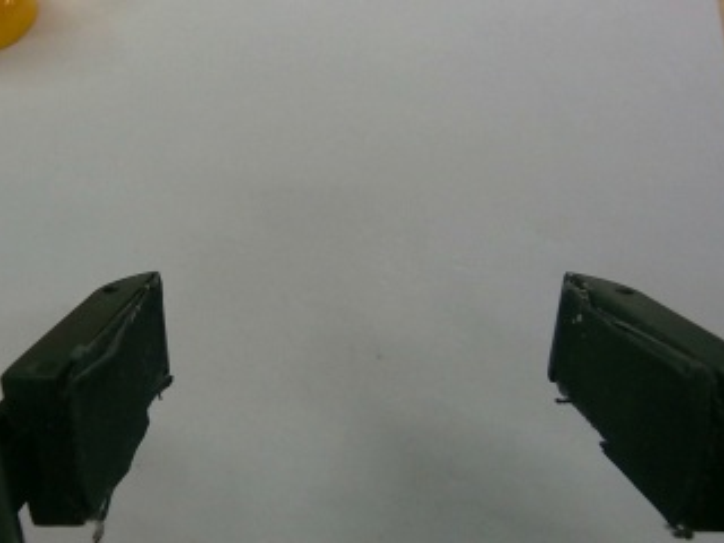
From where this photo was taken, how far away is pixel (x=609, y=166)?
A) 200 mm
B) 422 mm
A) 200 mm
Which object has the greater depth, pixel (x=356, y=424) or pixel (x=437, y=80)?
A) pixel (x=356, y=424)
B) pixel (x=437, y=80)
B) pixel (x=437, y=80)
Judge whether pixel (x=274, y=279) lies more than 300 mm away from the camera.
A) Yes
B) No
B) No
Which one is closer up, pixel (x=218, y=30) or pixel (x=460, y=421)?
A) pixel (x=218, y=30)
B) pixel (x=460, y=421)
B) pixel (x=460, y=421)
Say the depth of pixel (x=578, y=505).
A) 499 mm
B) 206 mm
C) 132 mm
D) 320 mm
C) 132 mm
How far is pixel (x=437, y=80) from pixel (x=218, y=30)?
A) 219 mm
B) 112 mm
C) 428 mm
B) 112 mm
